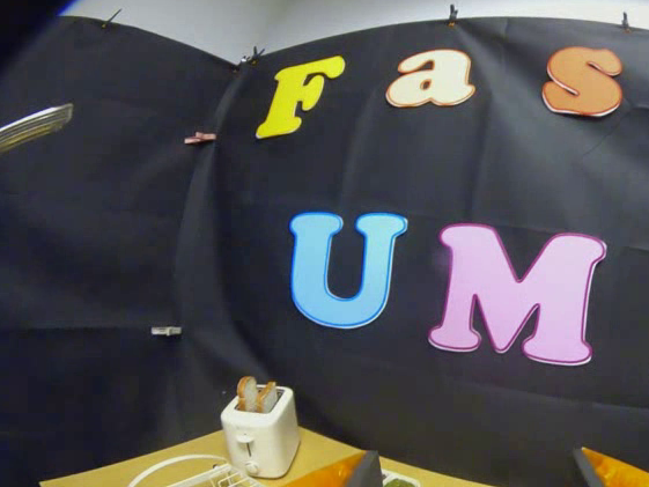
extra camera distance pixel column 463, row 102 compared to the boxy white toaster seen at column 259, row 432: 0.179 m
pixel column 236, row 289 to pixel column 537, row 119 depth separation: 0.471 m
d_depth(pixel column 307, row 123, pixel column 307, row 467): 0.410 m
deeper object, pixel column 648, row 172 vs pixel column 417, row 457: pixel column 417, row 457
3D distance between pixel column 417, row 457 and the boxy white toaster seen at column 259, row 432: 0.407 m
